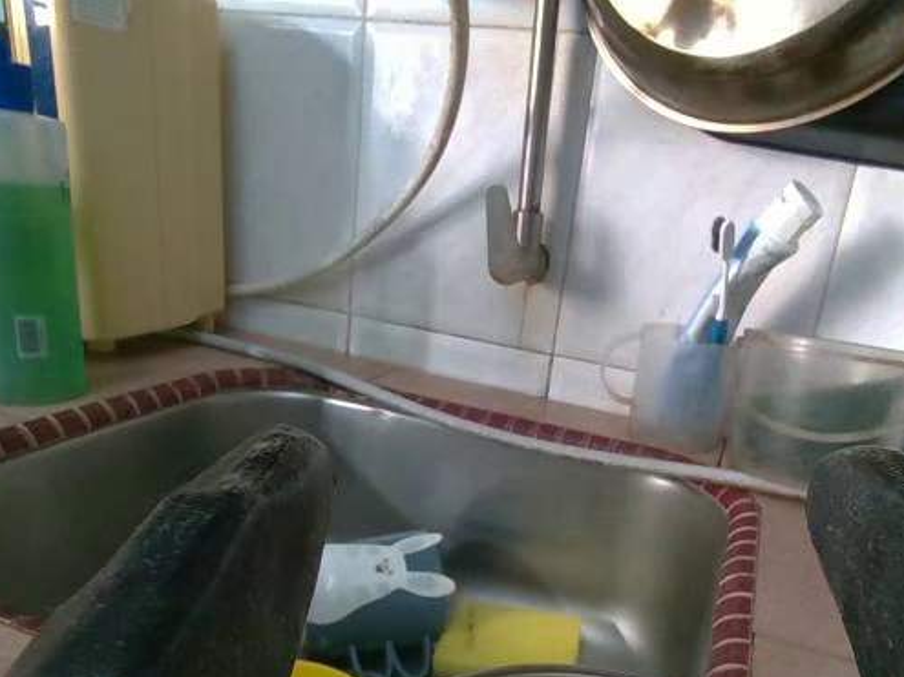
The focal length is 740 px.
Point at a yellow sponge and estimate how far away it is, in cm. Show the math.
Position in the image: (490, 635)
Endpoints: (442, 638), (579, 638)
Apparent span = 579 − 442 = 137 px
Actual span ≈ 9.6 cm
Distance from the camera = focal length × actual span / apparent span = 740 × 9.6 / 137 = 51.9 cm
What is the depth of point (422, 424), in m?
0.560
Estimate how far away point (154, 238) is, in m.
0.565
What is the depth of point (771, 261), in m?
0.461
